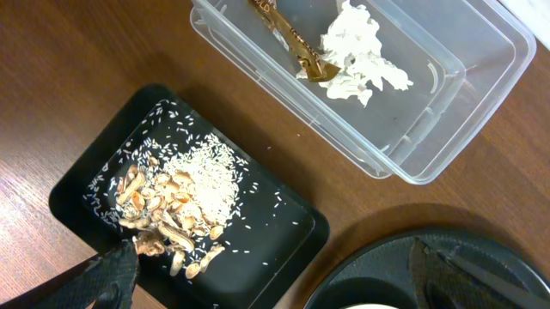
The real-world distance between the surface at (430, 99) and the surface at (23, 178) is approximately 20.4 inches.
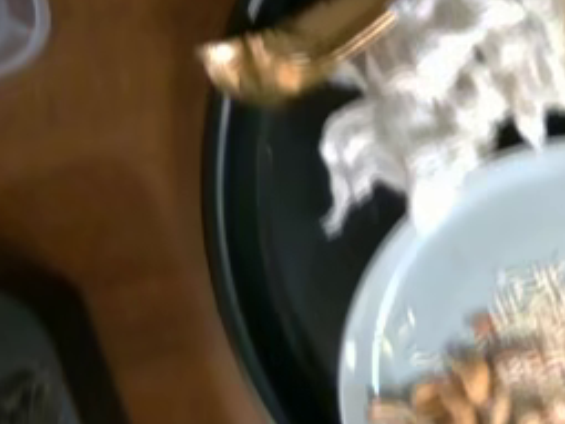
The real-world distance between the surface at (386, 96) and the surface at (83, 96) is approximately 5.1 inches.
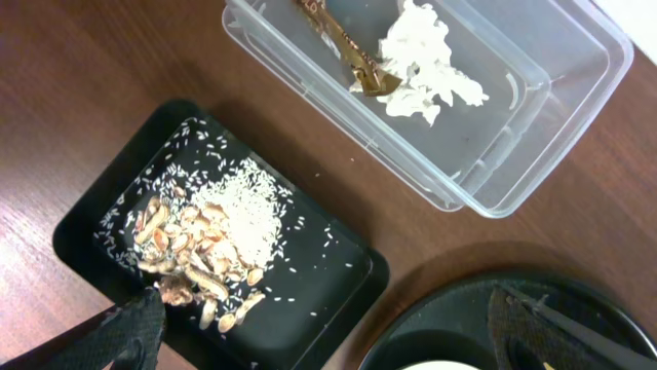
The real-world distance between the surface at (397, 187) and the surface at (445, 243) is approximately 3.1 inches.
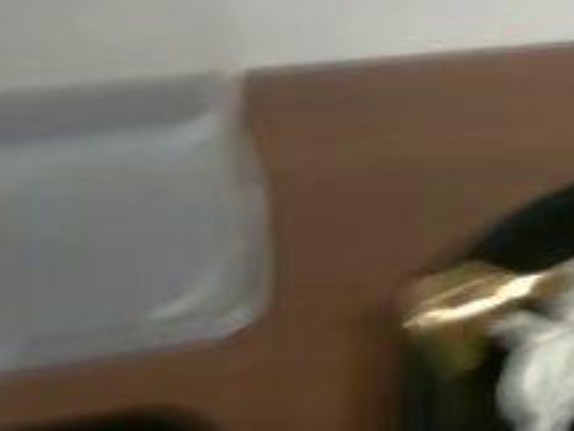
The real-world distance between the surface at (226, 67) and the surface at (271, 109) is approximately 3.1 inches.
